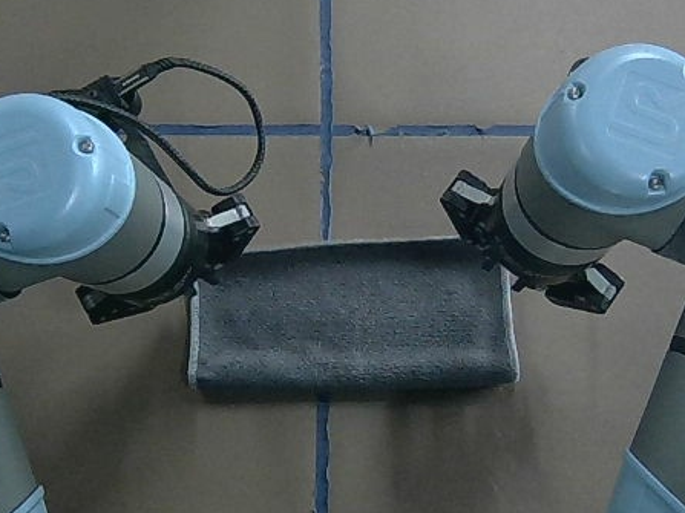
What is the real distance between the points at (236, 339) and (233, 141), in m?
0.17
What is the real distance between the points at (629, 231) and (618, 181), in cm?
5.6
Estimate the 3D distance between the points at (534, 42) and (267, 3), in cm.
23.5
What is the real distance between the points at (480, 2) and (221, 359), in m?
0.39
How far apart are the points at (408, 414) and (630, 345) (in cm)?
18.2
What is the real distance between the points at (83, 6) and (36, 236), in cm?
51.4
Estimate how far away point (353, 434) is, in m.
0.81
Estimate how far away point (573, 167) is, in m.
0.49
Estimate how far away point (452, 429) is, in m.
0.81
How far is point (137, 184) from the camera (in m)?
0.53
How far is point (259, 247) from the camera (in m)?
0.85
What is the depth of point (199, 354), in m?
0.82
